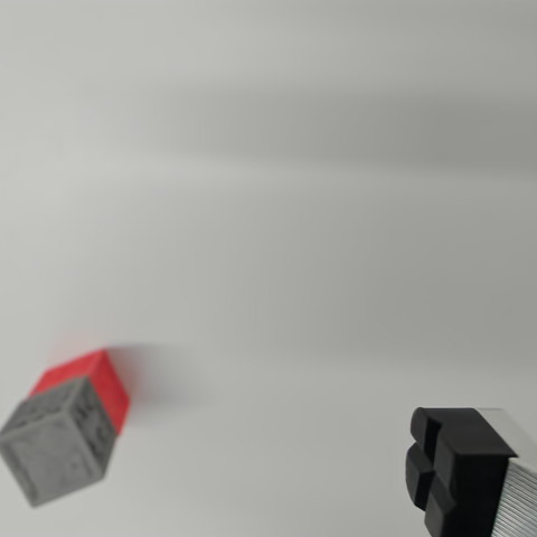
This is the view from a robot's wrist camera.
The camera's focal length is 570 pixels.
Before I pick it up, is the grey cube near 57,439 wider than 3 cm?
Yes
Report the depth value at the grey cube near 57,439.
~36.0 cm
